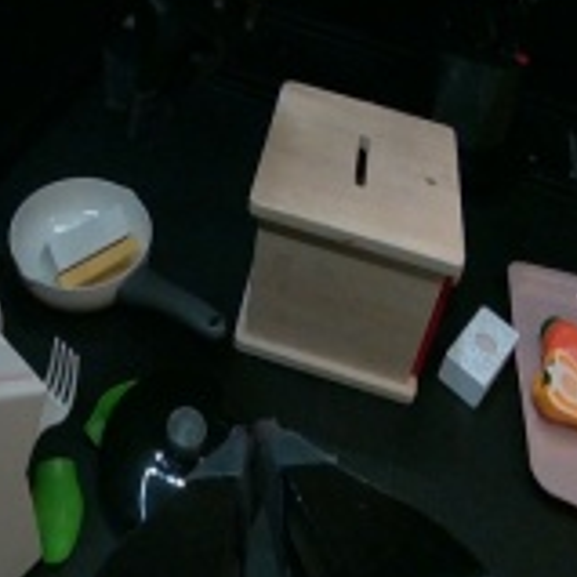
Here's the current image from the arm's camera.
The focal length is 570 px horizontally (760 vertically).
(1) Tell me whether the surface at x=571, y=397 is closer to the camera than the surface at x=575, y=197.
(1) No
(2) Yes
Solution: (2) Yes
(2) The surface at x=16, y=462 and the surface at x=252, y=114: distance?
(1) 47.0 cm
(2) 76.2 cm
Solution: (1) 47.0 cm
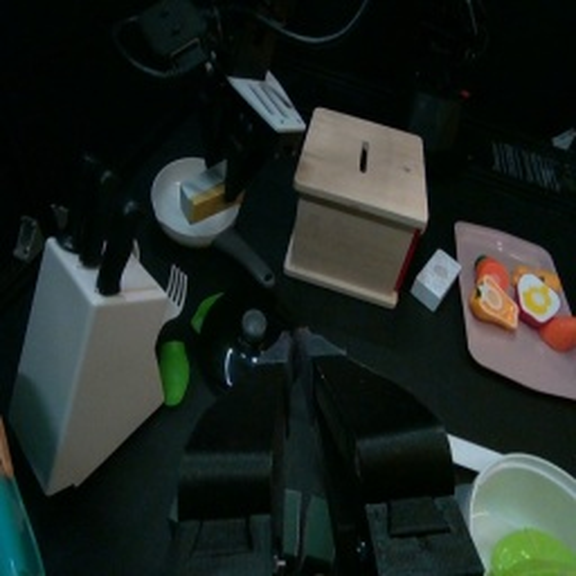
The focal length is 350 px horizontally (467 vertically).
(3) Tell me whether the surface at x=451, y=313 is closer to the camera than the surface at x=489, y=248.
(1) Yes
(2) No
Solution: (1) Yes
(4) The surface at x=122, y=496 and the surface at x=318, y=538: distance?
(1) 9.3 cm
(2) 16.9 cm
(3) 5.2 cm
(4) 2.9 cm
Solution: (2) 16.9 cm
